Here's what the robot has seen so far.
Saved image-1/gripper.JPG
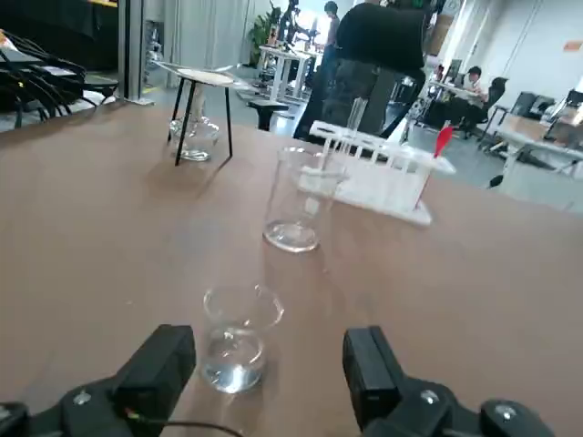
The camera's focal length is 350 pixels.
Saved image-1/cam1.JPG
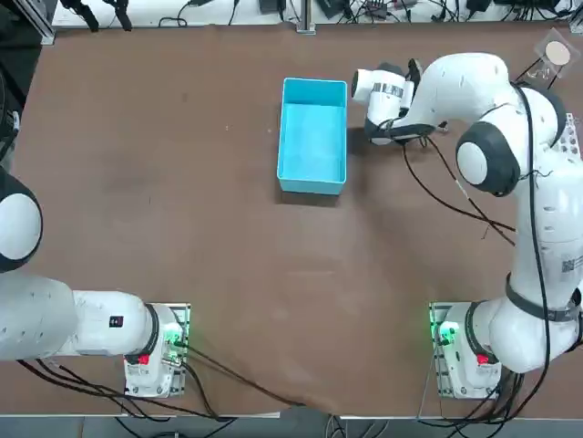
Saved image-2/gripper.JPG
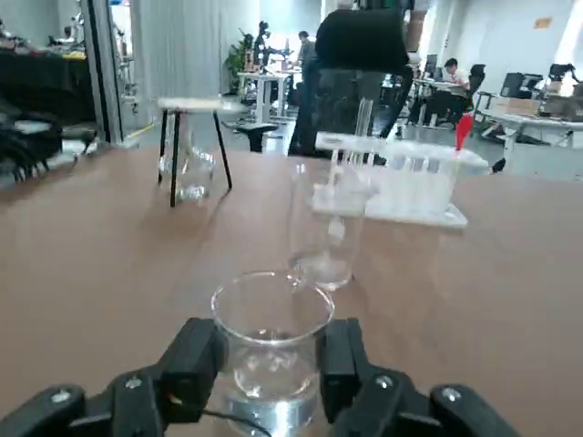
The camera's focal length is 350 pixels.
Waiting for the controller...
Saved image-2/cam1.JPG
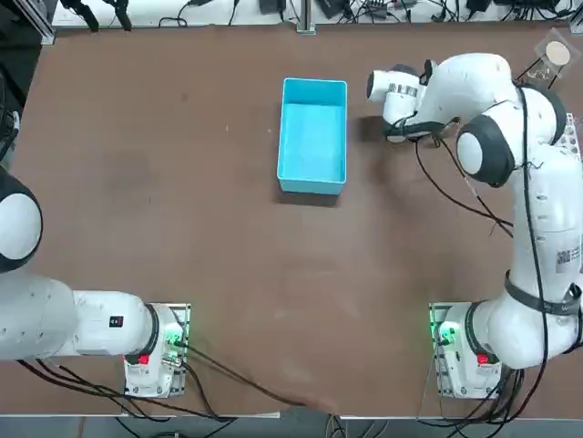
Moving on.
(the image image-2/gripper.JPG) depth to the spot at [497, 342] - 28.3 cm
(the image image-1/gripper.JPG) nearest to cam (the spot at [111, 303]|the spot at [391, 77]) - The spot at [111, 303]
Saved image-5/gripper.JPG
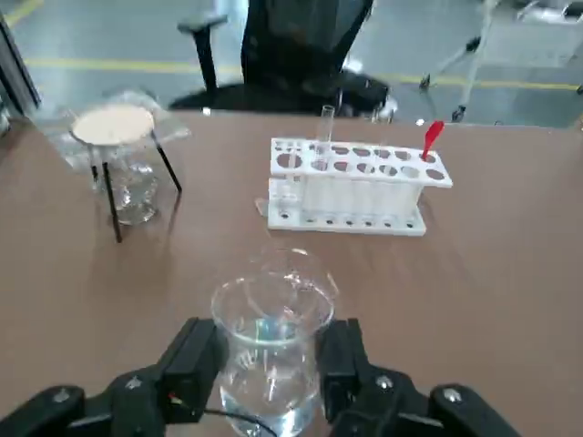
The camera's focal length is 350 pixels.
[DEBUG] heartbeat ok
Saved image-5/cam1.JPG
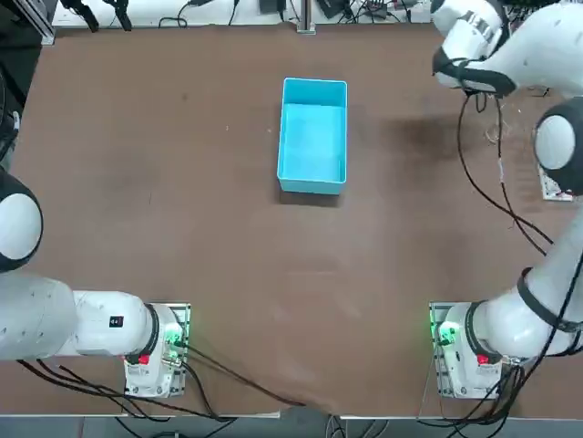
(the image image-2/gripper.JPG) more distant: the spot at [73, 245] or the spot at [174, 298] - The spot at [73, 245]
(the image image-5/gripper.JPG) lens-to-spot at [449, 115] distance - 234.1 cm
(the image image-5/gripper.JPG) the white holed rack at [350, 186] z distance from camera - 45.8 cm
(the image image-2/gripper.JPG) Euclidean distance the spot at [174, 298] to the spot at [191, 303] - 1.5 cm
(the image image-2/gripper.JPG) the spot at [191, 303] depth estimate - 29.6 cm
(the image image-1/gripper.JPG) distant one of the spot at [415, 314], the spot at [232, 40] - The spot at [232, 40]
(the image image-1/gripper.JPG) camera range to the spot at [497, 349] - 33.3 cm
